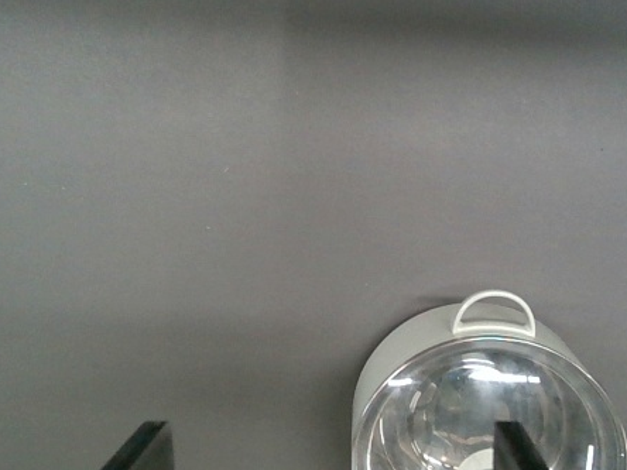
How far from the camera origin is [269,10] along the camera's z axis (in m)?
0.569

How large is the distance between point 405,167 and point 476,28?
157 millimetres

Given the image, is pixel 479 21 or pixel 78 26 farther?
pixel 78 26

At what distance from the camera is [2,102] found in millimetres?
610

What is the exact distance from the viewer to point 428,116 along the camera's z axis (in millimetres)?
560

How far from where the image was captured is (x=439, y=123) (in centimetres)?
55.9

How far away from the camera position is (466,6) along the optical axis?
546 millimetres

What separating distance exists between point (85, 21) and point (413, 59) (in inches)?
13.51

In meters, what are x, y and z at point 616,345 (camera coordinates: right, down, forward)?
(0.326, 0.119, 0.558)

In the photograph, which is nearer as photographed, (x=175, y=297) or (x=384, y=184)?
(x=384, y=184)

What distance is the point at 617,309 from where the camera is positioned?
0.555 meters

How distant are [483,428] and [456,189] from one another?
0.830 ft

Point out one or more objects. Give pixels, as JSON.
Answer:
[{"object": "grey pot", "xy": [485, 449]}]

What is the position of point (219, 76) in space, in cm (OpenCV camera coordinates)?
(-9.6, -16.4, 58.1)

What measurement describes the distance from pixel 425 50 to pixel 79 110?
369 millimetres

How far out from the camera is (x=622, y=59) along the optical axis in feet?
1.746

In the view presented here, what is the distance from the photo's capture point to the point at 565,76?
540 millimetres
